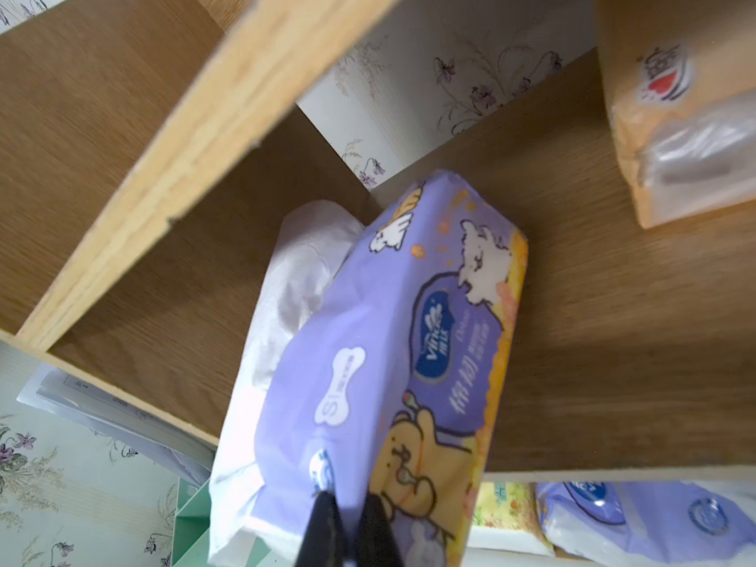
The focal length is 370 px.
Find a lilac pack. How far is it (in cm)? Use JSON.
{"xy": [389, 375], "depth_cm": 9.6}
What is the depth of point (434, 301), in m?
0.11
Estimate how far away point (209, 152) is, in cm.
6.3
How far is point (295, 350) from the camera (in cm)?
12.8
